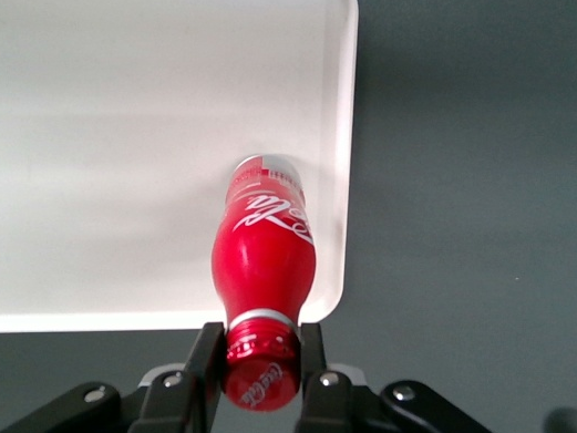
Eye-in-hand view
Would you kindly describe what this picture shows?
A black gripper is holding a red bottle with white script lettering over the edge of a white tray on a dark grey surface.
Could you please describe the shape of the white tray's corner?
The visible corner of the tray is rounded.
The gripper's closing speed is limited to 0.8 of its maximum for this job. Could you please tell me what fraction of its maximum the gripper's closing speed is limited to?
0.8 of its maximum
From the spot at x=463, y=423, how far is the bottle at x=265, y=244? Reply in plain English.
It's about 10.7 cm.
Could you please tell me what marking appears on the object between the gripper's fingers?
It has white, flowing script lettering on it.
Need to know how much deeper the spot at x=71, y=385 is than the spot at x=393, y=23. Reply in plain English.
The spot at x=71, y=385 sits 6.4 cm further back.
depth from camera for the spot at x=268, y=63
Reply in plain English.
Approximately 29.1 cm.
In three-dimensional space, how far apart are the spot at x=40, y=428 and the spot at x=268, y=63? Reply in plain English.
25.4 cm
